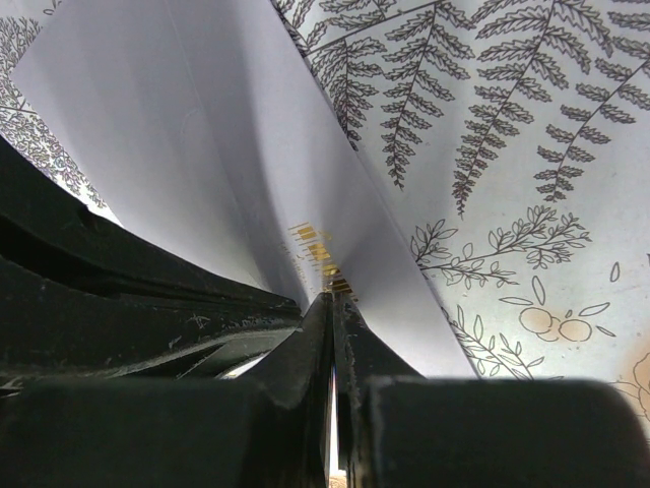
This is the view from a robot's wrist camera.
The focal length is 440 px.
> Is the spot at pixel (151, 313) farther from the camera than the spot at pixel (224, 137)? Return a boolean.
false
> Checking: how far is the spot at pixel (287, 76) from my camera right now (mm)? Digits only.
119
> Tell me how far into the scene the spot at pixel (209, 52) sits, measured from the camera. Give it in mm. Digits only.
126
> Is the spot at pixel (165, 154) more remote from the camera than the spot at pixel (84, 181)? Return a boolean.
false
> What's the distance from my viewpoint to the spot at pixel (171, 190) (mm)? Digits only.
162
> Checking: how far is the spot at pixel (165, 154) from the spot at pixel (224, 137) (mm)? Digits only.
28
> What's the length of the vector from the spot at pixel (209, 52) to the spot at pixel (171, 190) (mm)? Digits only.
55
